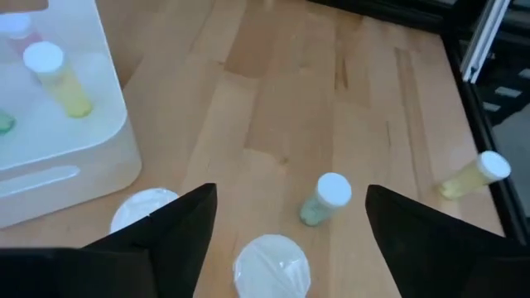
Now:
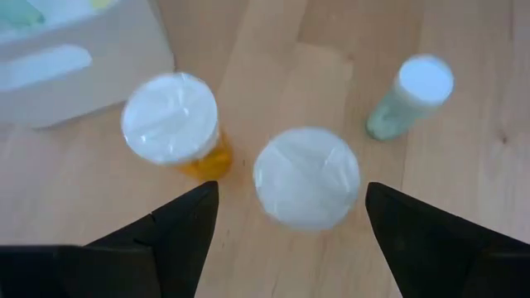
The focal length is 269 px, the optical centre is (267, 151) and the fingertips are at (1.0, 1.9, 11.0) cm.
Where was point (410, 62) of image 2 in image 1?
[325, 176]
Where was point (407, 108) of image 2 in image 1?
[325, 207]
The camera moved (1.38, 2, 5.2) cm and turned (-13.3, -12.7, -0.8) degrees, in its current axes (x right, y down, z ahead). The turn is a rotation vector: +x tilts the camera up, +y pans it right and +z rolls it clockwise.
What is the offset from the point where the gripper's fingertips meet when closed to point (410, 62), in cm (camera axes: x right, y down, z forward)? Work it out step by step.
Match in image 1: (325, 176)
Lens distortion: small
Corrected for the turn = (325, 176) rotated by (13.3, 12.7, 0.8) degrees = (392, 114)
Disparity in y = 114 - 62 = 52 px
Pixels from centre = 114 - 151 = -37 px
Depth = (focal length × move down - pixels from centre × move ahead) / disparity = (269 × 2 - (-37) × 5.2) / 52 = (538 - (-192.4)) / 52 = 730.4 / 52 = 14.0 cm
Right of the camera = (x - centre x) × depth / focal length = (410 - 267) × 14.0 / 269 = 7.4 cm
Down from the camera = (y - centre y) × depth / focal length = (62 - 151) × 14.0 / 269 = -4.6 cm
From the fingertips = (right, down, depth) - fingertips = (7.4, -4.6, 14.0) - (1.0, 1.9, 11.0) = (6.4, -6.5, 3.0) cm
Between the fingers? no
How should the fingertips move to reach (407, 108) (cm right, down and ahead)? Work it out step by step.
Match in image 1: (325, 207)
Lens distortion: small
Corrected for the turn = (325, 207) rotated by (13.3, 12.7, 0.8) degrees = (389, 147)
Disparity in y = 147 - 108 = 39 px
Pixels from centre = 147 - 151 = -4 px
Depth = (focal length × move down - pixels from centre × move ahead) / disparity = (269 × 2 - (-4) × 5.2) / 39 = (538 - (-20.8)) / 39 = 558.8 / 39 = 14.3 cm
Right of the camera = (x - centre x) × depth / focal length = (407 - 267) × 14.3 / 269 = 7.4 cm
Down from the camera = (y - centre y) × depth / focal length = (108 - 151) × 14.3 / 269 = -2.3 cm
From the fingertips = (right, down, depth) - fingertips = (7.4, -2.3, 14.3) - (1.0, 1.9, 11.0) = (6.4, -4.2, 3.3) cm
Between the fingers? no
